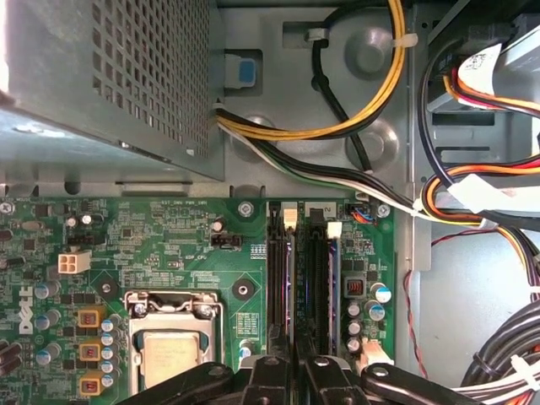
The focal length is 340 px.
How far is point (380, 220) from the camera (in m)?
0.177
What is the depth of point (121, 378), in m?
0.179
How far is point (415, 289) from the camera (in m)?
0.188
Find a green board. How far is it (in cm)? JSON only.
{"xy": [156, 249], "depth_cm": 18.1}
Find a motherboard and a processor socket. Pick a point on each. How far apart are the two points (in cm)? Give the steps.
Motherboard: at (130, 291), depth ≈ 17.8 cm
Processor socket: at (175, 325), depth ≈ 17.5 cm
Offset across the image ≈ 3.0 cm
Depth offset = 17.8 - 17.5 = 0.3 cm
Distance = √(offset across the image² + depth offset²) = √(3.0² + 0.3²) = 3.0 cm
